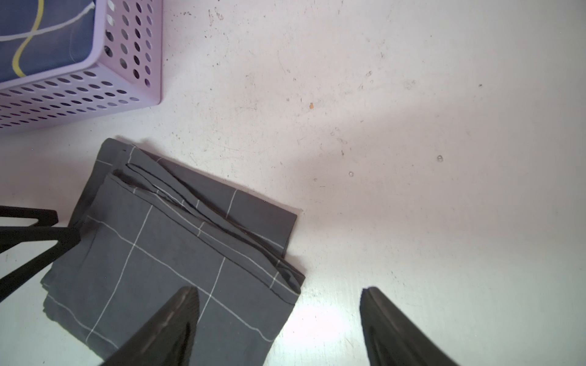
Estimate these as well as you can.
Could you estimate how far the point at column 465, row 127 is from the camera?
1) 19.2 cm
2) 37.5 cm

1)

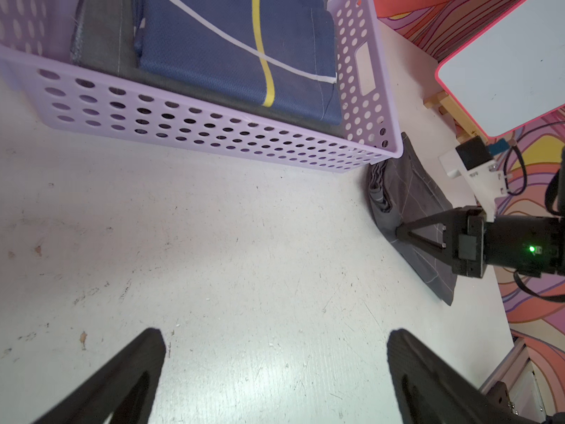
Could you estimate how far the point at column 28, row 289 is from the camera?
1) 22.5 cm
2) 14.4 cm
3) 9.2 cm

2)

